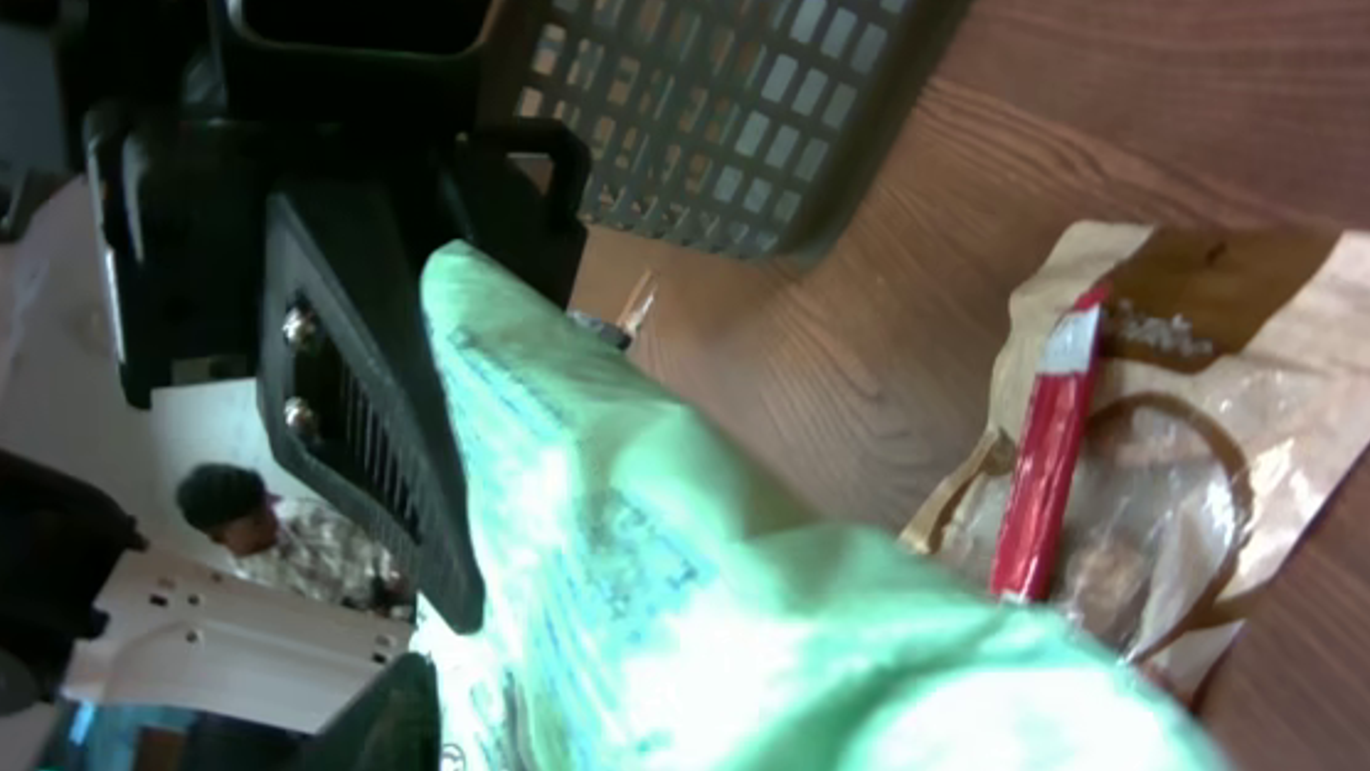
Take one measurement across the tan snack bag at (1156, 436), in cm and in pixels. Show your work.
Physical size: about 14.8 cm
Opposite edges: (1065, 606), (1268, 231)
Size in the image = sqrt((1268 - 1065)^2 + (606 - 231)^2) = 426 px
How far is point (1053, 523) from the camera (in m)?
0.28
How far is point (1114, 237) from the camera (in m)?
0.34
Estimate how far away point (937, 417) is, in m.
0.41
